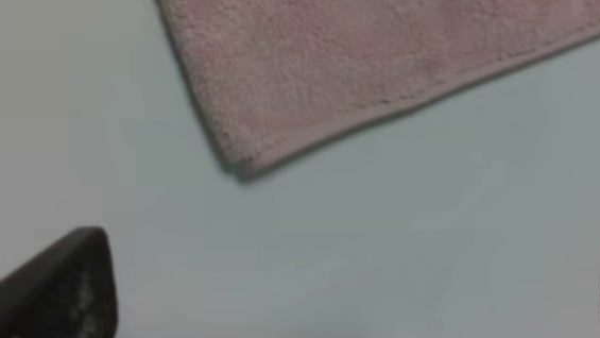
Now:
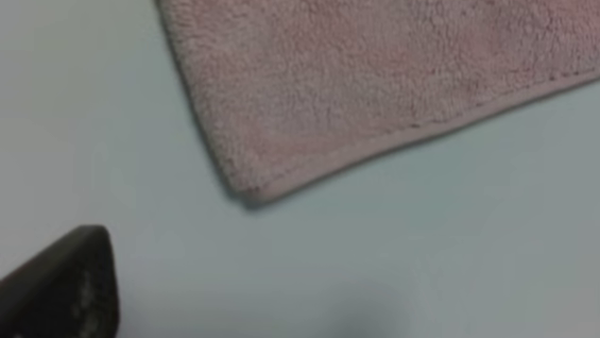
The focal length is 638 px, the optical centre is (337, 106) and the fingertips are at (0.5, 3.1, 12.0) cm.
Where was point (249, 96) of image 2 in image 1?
[240, 77]
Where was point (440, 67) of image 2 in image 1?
[403, 50]
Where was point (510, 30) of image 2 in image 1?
[461, 16]
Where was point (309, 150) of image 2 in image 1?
[294, 124]
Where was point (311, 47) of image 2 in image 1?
[292, 33]
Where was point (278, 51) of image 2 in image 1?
[264, 38]
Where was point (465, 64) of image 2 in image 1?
[425, 46]
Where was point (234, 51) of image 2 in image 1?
[225, 38]
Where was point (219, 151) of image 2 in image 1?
[216, 127]
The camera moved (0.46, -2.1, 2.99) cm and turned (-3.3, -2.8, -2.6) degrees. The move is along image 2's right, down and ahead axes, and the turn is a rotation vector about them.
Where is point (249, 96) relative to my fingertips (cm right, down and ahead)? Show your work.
Match in image 1: (240, 77)
Lens distortion: small
Without the rotation = (240, 77) rotated by (3.3, 2.8, 2.6) degrees = (274, 37)
Shift in y = 37 - 96 = -59 px
Pixels from centre = 37 - 106 = -69 px
Depth = (focal length · move down - pixels from centre · move ahead) / shift = (638 · (-2.1) - (-69) · 2.99) / (-59) = (-1339.8 - (-206.31)) / (-59) = -1133.49 / (-59) = 19.2 cm
Right of the camera = (x - centre x) · depth / focal length = (249 - 337) · 19.2 / 638 = -2.6 cm
Down from the camera = (y - centre y) · depth / focal length = (96 - 106) · 19.2 / 638 = -0.3 cm
From the fingertips = (right, down, depth) - fingertips = (-2.6, -0.3, 19.2) - (0.5, 3.1, 12.0) = (-3.1, -3.4, 7.2) cm
Between the fingers? no
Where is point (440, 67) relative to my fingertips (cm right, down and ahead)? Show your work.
Match in image 1: (403, 50)
Lens distortion: small
Without the rotation = (403, 50) rotated by (3.3, 2.8, 2.6) degrees = (439, 16)
Shift in y = 16 - 67 = -51 px
Pixels from centre = 16 - 106 = -90 px
Depth = (focal length · move down - pixels from centre · move ahead) / shift = (638 · (-2.1) - (-90) · 2.99) / (-51) = (-1339.8 - (-269.1)) / (-51) = -1070.7 / (-51) = 21.0 cm
Right of the camera = (x - centre x) · depth / focal length = (440 - 337) · 21.0 / 638 = 3.4 cm
Down from the camera = (y - centre y) · depth / focal length = (67 - 106) · 21.0 / 638 = -1.3 cm
From the fingertips = (right, down, depth) - fingertips = (3.4, -1.3, 21.0) - (0.5, 3.1, 12.0) = (2.9, -4.4, 9.0) cm
Between the fingers? no
